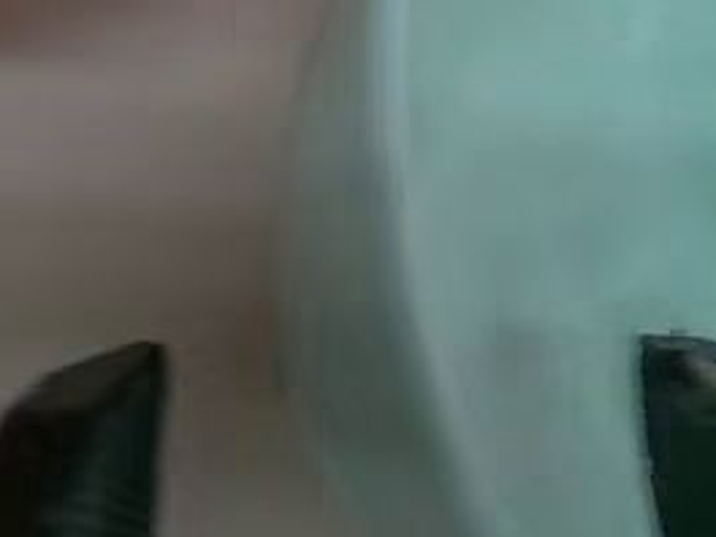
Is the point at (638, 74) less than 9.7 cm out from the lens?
no

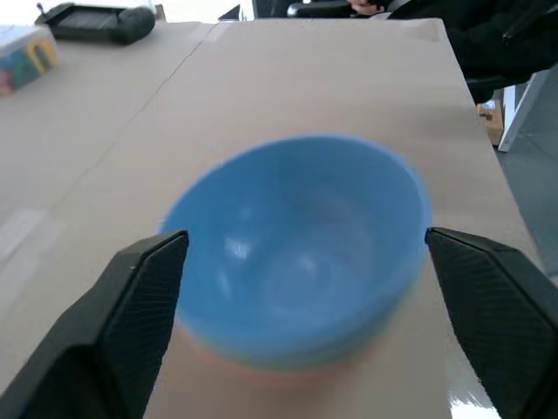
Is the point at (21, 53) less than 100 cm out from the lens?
yes

